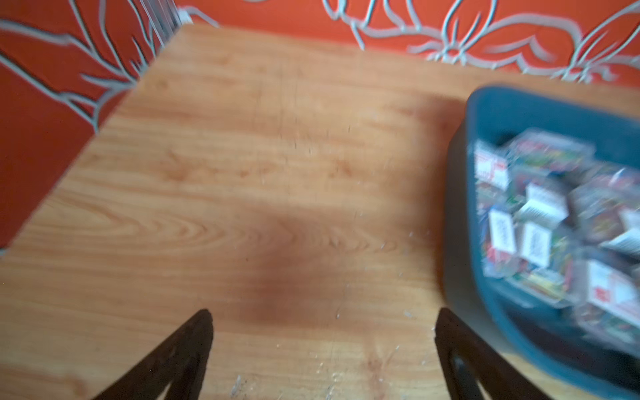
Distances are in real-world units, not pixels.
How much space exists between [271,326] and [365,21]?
42.5 cm

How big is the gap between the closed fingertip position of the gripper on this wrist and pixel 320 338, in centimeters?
10.0

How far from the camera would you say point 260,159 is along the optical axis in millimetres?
255

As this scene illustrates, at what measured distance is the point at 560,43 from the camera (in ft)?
1.249

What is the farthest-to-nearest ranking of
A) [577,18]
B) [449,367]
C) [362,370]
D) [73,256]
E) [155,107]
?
[577,18]
[155,107]
[73,256]
[362,370]
[449,367]

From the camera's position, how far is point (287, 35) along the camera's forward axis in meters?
0.383

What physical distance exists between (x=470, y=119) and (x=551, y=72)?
380mm

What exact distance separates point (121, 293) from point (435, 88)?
1.421 feet

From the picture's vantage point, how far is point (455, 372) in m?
0.081

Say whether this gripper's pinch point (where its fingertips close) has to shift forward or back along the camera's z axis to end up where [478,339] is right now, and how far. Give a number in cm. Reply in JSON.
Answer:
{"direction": "back", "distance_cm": 2.1}

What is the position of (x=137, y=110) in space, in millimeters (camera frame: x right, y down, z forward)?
(-231, -96, 278)

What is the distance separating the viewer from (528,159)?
0.814 ft

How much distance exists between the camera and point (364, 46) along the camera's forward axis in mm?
384

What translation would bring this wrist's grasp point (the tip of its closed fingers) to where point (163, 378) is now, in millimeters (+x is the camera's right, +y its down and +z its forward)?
(-49, 3, -26)

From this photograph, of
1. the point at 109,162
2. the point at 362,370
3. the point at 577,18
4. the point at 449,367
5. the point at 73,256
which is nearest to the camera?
the point at 449,367

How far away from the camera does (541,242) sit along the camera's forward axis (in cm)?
20.0

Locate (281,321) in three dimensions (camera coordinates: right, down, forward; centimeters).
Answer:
(-3.4, 9.7, 18.1)

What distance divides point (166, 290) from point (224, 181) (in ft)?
0.344

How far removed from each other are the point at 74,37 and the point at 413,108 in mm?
426

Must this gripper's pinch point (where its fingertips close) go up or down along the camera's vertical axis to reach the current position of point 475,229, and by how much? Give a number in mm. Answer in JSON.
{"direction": "up", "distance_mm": 27}

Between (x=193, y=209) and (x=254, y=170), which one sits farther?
(x=254, y=170)

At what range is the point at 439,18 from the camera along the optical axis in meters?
0.360

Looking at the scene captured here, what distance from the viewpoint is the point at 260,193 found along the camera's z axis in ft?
0.770

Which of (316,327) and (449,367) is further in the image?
(316,327)

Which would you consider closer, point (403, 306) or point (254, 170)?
point (403, 306)

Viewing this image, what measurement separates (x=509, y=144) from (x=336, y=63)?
0.256m

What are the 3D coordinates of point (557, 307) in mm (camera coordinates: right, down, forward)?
(202, 92, 193)
